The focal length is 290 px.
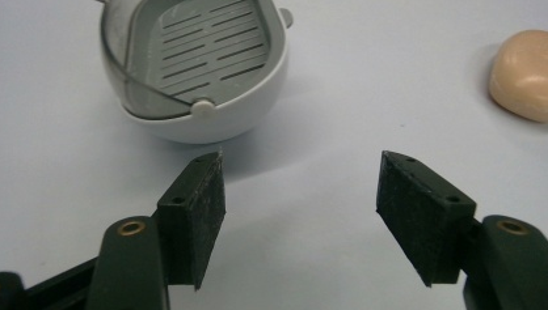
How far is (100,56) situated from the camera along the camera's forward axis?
20.4 centimetres

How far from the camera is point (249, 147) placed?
0.164 metres

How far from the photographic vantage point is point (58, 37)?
21.3 cm

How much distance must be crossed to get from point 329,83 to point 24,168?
0.188m

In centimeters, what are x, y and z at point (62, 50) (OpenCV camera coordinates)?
(-15.4, -7.6, 20.5)

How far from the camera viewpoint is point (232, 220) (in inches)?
5.47

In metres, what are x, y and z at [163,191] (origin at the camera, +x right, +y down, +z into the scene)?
(-0.057, 0.019, 0.146)

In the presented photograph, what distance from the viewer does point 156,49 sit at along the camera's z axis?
161 millimetres

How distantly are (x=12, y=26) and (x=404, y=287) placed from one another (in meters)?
0.316

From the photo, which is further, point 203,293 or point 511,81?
point 511,81

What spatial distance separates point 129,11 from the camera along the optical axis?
16.1 centimetres

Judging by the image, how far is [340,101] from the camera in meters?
0.191

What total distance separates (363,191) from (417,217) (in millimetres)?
76

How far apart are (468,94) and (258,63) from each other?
16.0 cm

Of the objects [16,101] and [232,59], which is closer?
[232,59]

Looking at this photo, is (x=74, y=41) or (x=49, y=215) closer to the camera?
(x=49, y=215)

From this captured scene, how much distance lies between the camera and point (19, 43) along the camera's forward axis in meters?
0.206

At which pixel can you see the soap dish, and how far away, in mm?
(197,63), 149 mm
